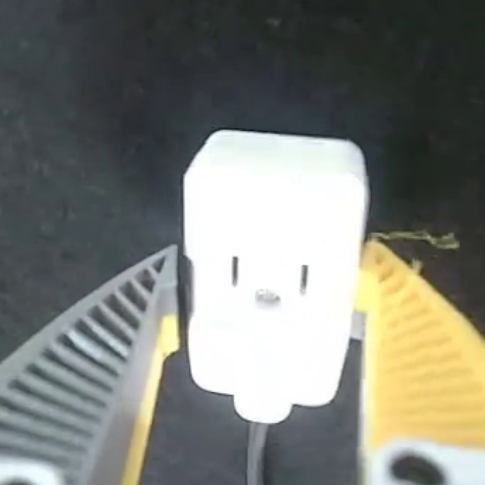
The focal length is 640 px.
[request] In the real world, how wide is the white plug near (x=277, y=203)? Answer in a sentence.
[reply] Width-wise, the white plug near (x=277, y=203) comes in at 2.9 cm.
